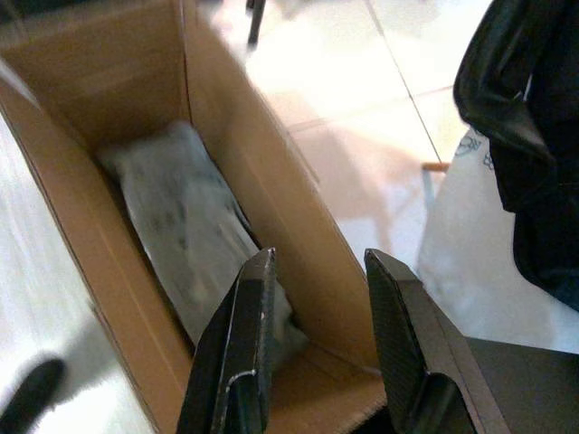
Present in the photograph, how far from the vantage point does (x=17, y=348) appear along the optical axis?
0.606 meters

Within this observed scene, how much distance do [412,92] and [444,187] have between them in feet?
1.489

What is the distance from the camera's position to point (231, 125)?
18.00 inches

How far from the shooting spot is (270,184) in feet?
1.441

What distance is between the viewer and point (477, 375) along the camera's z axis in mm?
67

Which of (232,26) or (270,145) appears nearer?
(270,145)

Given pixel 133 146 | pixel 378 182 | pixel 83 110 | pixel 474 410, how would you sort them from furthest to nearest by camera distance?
pixel 378 182, pixel 133 146, pixel 83 110, pixel 474 410

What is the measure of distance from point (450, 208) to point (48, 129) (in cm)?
56.8

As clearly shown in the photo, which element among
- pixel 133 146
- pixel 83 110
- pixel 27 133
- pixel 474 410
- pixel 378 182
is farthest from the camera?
pixel 378 182

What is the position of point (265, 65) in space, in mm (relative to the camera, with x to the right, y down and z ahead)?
(-57, -361, 905)

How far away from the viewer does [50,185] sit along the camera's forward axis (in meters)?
0.313

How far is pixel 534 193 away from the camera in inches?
14.87

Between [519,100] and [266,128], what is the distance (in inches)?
10.95

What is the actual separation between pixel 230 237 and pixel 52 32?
14.68 inches

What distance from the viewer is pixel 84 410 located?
599 millimetres

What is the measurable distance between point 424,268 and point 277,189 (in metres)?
0.408

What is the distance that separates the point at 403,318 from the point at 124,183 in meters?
0.572

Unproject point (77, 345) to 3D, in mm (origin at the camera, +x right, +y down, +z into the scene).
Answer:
(-358, 227, 625)

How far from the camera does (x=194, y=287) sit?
58.4cm

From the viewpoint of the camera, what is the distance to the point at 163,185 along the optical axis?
2.016 ft

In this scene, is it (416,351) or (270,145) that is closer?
(416,351)

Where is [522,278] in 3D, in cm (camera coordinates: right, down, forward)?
(29.4, 8.4, 46.1)

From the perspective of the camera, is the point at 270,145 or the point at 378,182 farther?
the point at 378,182
